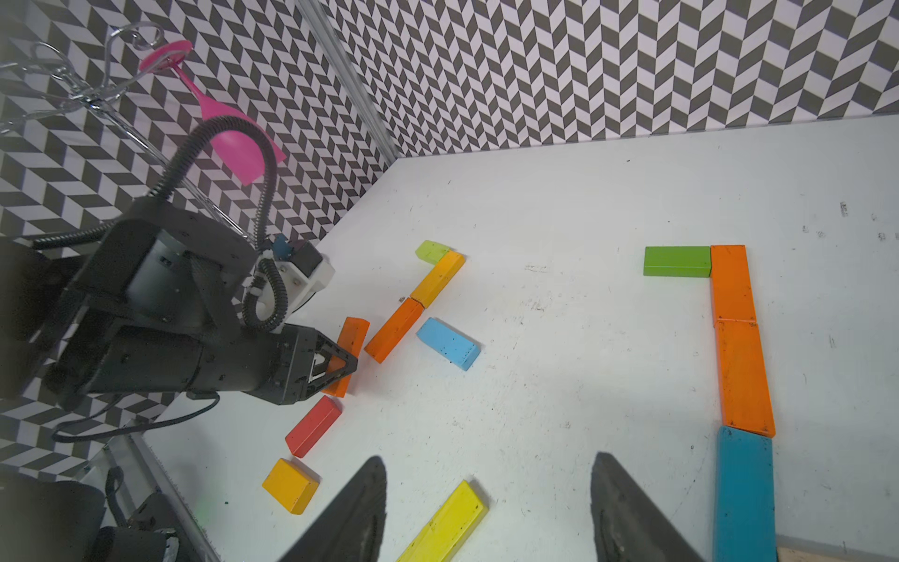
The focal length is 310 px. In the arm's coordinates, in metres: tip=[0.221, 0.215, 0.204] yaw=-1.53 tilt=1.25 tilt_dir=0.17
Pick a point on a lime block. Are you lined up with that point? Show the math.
Lime block: at (431, 251)
Where the gripper would land if it went straight down: (569, 558)
Gap right in the picture ≈ -0.134 m
Gap up in the picture ≈ 0.354 m
Picture right, in the arm's axes = (cos(yaw), sin(yaw)) = (cos(-1.53), sin(-1.53)) = (0.041, -0.999)
Picture up, in the arm's axes = (-sin(yaw), cos(yaw)) = (0.999, 0.041)
Move = gap right × picture right + gap up × picture up = -0.134 × (0.041, -0.999) + 0.354 × (0.999, 0.041) = (0.348, 0.148) m
Target = tip + move = (0.221, 0.215) + (0.348, 0.148) = (0.569, 0.363) m
Distance to move = √(0.348² + 0.148²) = 0.378 m
Lined up (within 0.02 m)? 0.378 ≥ 0.02, so no
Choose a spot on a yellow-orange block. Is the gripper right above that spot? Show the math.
Yellow-orange block: at (438, 277)
Where the gripper would land if it went straight down: (569, 558)
Gap right in the picture ≈ -0.116 m
Gap up in the picture ≈ 0.292 m
Picture right, in the arm's axes = (cos(yaw), sin(yaw)) = (cos(-1.53), sin(-1.53)) = (0.041, -0.999)
Picture up, in the arm's axes = (-sin(yaw), cos(yaw)) = (0.999, 0.041)
Move = gap right × picture right + gap up × picture up = -0.116 × (0.041, -0.999) + 0.292 × (0.999, 0.041) = (0.287, 0.128) m
Target = tip + move = (0.221, 0.215) + (0.287, 0.128) = (0.508, 0.343) m
Distance to move = √(0.287² + 0.128²) = 0.314 m
Lined up (within 0.02 m)? 0.314 ≥ 0.02, so no
